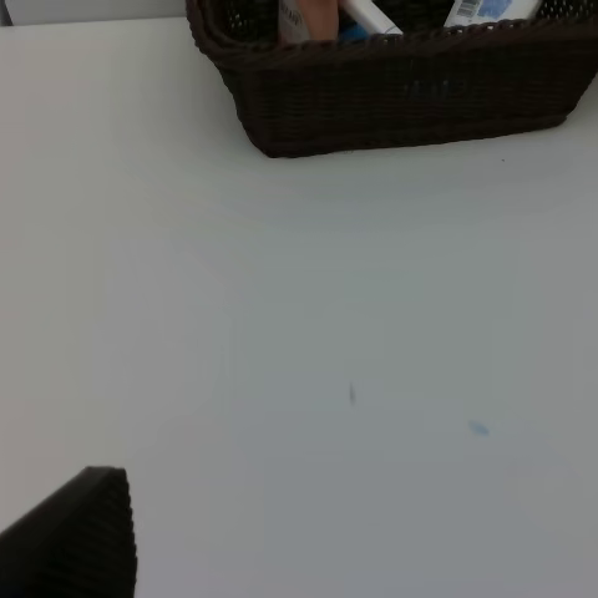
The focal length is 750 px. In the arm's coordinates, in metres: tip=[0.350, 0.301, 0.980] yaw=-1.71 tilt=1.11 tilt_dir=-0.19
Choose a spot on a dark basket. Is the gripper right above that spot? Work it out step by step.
Dark basket: pixel (419, 94)
Spot straight below the gripper: below the image
Error right in the image ≈ 0.057 m
Error up in the image ≈ 0.344 m
Image right, in the arm's axes = (cos(yaw), sin(yaw)) = (cos(-1.71), sin(-1.71)) = (-0.139, -0.990)
Image up, in the arm's axes = (-sin(yaw), cos(yaw)) = (0.990, -0.139)
Move = error right × image right + error up × image up = 0.057 × (-0.139, -0.990) + 0.344 × (0.990, -0.139) = (0.333, -0.104) m
New position = tip + move = (0.350, 0.301) + (0.333, -0.104) = (0.683, 0.197) m
Distance to move = √(0.333² + (-0.104)²) = 0.349 m
Lined up (within 0.02 m)? 0.349 ≥ 0.02, so no
